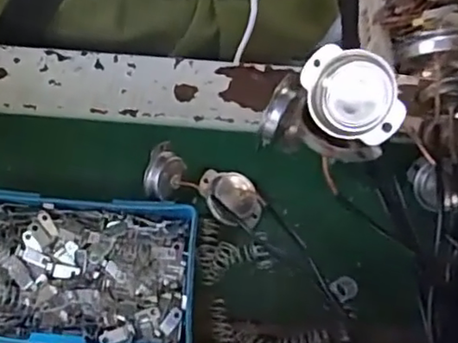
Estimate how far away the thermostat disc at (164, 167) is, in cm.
29.8
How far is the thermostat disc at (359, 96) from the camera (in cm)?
20.0
